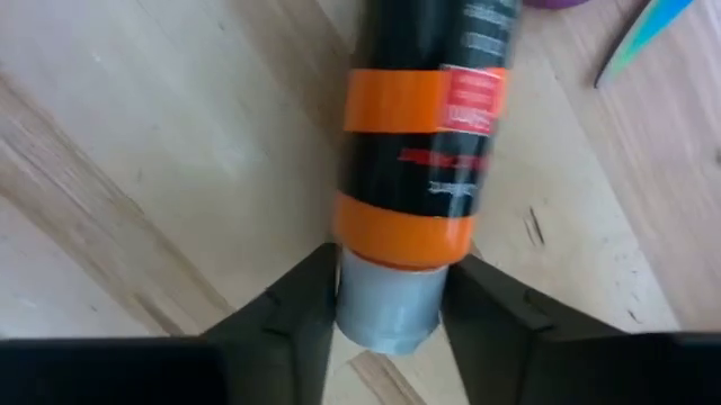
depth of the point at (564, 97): 10.6 cm
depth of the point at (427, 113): 7.1 cm
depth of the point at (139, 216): 10.6 cm
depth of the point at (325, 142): 10.4 cm
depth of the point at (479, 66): 7.0 cm
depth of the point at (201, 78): 9.8 cm
